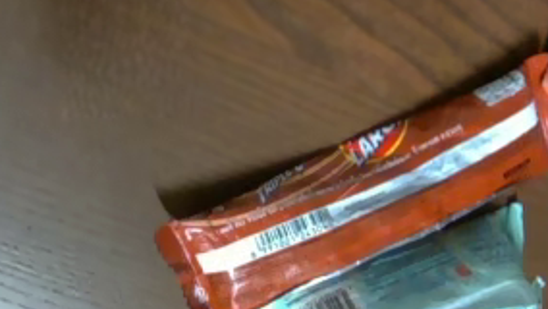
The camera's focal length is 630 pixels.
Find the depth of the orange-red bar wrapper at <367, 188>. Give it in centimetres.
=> 25.0 cm
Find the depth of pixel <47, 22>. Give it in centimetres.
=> 21.5 cm
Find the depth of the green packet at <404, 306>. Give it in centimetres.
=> 24.8 cm
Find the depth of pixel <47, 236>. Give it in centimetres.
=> 23.1 cm
